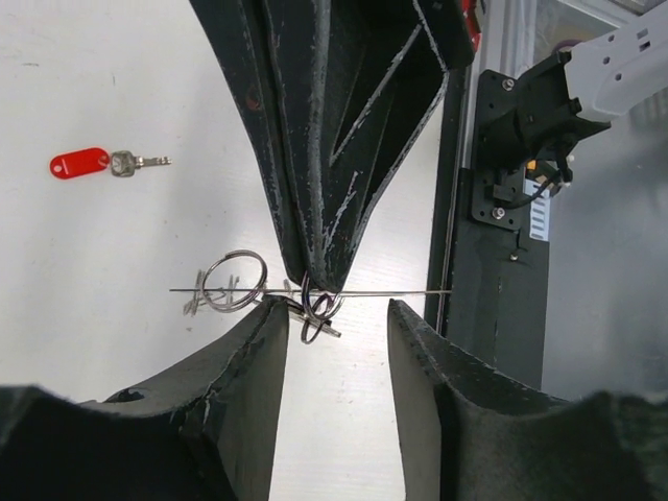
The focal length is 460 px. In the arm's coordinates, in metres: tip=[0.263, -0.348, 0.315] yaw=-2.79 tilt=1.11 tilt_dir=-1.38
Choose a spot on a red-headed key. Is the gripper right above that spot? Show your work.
Red-headed key: pixel (81, 162)
Where the gripper would land: (243, 336)
Gap right in the picture ≈ -0.151 m
Gap up in the picture ≈ 0.150 m
Picture right, in the arm's axes = (cos(yaw), sin(yaw)) = (cos(-2.79), sin(-2.79)) = (-0.939, -0.344)
Picture up, in the arm's axes = (-sin(yaw), cos(yaw)) = (0.344, -0.939)
Move = gap right · picture right + gap up · picture up = -0.151 · (-0.939, -0.344) + 0.150 · (0.344, -0.939) = (0.193, -0.089) m
Target = tip + move = (0.263, -0.348) + (0.193, -0.089) = (0.456, -0.437) m
Length of the move = √(0.193² + (-0.089)²) = 0.213 m
Lined up (within 0.02 m)? 0.213 ≥ 0.02, so no
